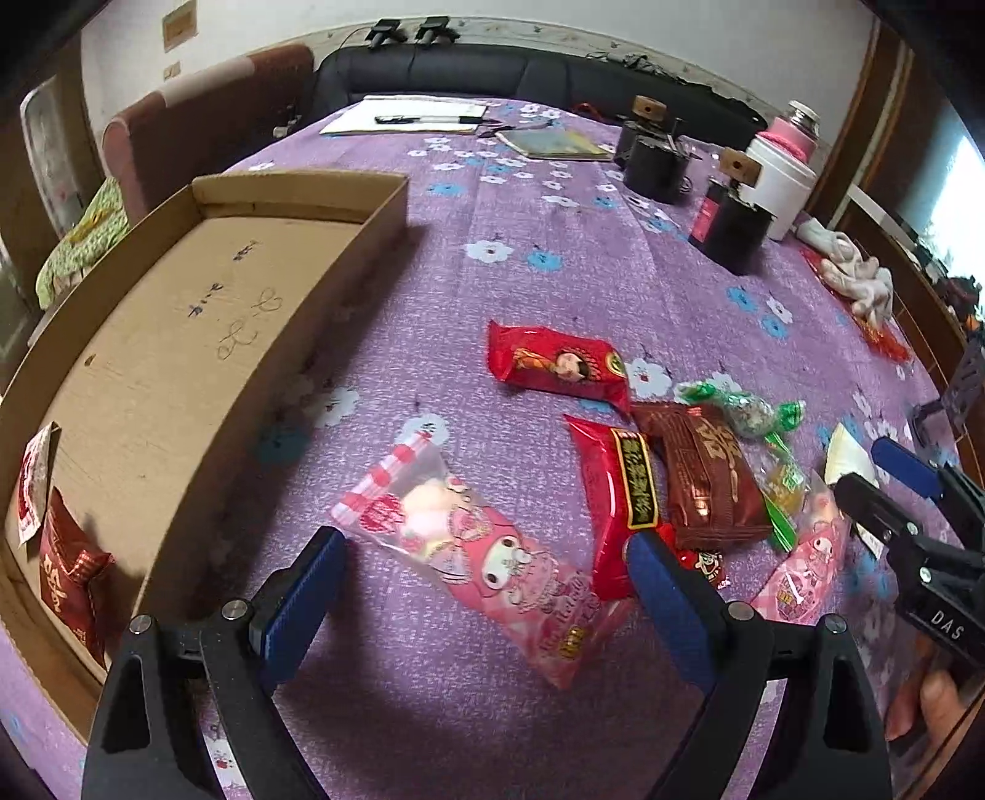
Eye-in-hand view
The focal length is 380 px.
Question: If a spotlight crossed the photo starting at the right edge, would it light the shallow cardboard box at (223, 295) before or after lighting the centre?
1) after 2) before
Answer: 1

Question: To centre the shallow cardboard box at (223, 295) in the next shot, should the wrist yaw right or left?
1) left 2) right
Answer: 1

